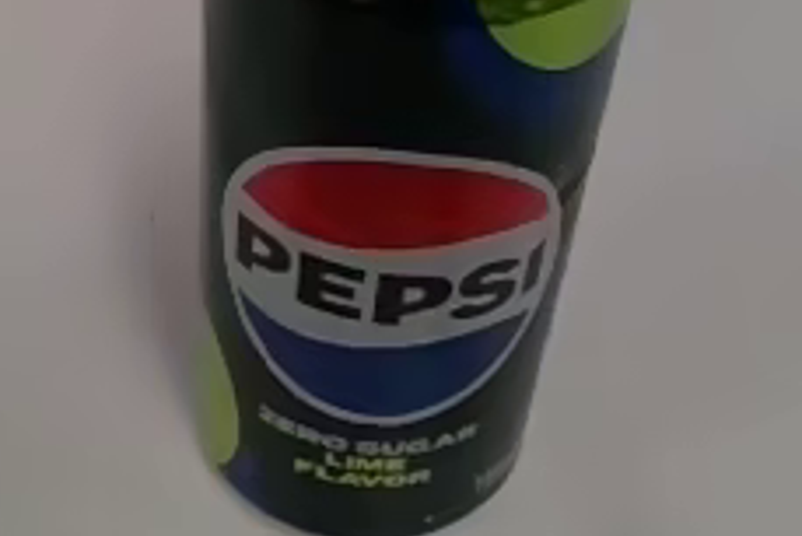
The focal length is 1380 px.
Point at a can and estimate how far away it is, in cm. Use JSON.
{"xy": [425, 145], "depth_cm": 15.3}
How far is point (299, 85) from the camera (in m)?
0.151
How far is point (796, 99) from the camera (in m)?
0.303
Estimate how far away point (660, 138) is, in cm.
28.6
